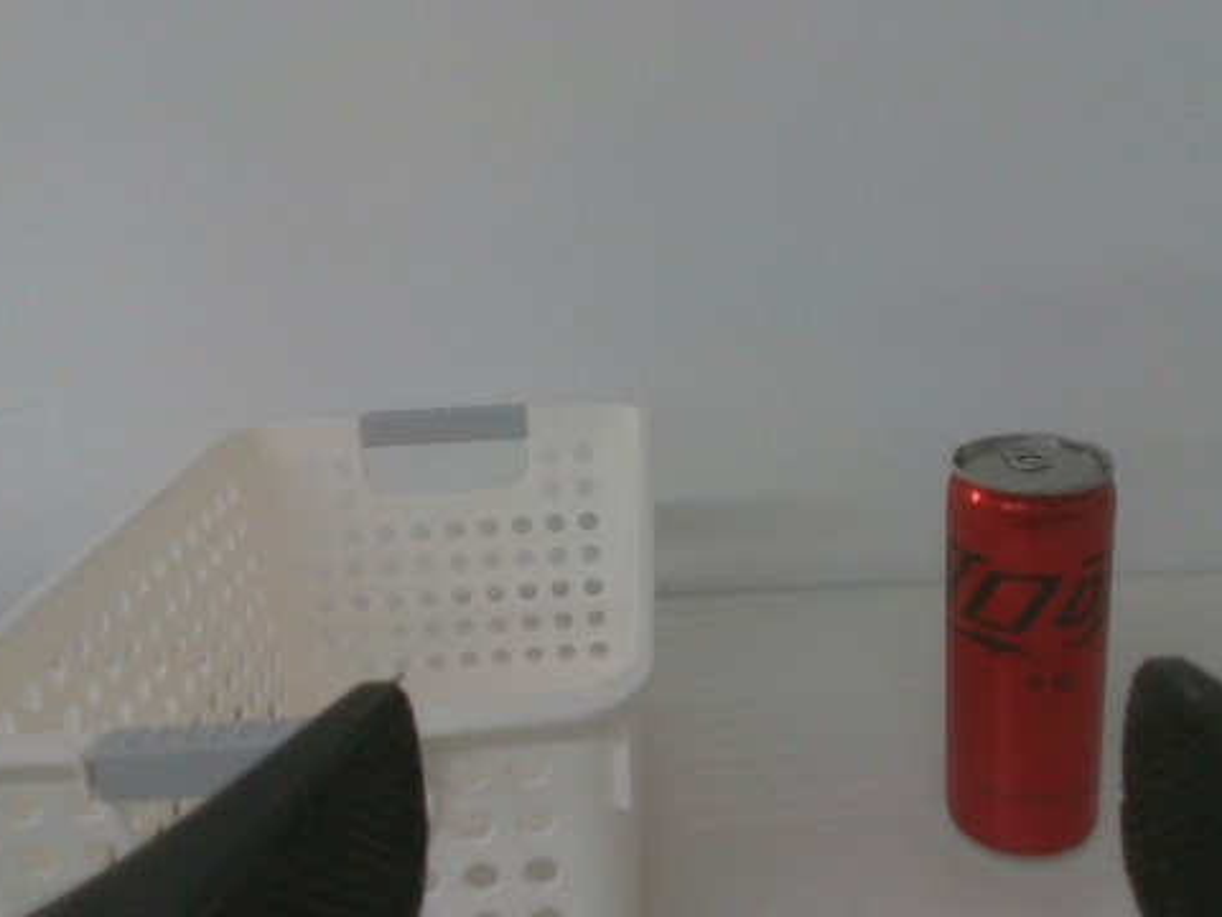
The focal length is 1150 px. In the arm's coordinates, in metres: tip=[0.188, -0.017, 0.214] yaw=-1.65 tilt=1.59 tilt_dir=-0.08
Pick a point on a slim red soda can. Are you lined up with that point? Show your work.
Slim red soda can: pixel (1032, 645)
Going straight down, the gripper lands: below the picture
Gap right in the picture ≈ 0.097 m
Gap up in the picture ≈ 0.247 m
Picture right, in the arm's axes = (cos(yaw), sin(yaw)) = (cos(-1.65), sin(-1.65)) = (-0.079, -0.997)
Picture up, in the arm's axes = (-sin(yaw), cos(yaw)) = (0.997, -0.079)
Move = gap right × picture right + gap up × picture up = 0.097 × (-0.079, -0.997) + 0.247 × (0.997, -0.079) = (0.239, -0.116) m
New position = tip + move = (0.188, -0.017) + (0.239, -0.116) = (0.427, -0.133) m
Length of the move = √(0.239² + (-0.116)²) = 0.266 m
Lined up (within 0.02 m)? 0.266 ≥ 0.02, so no
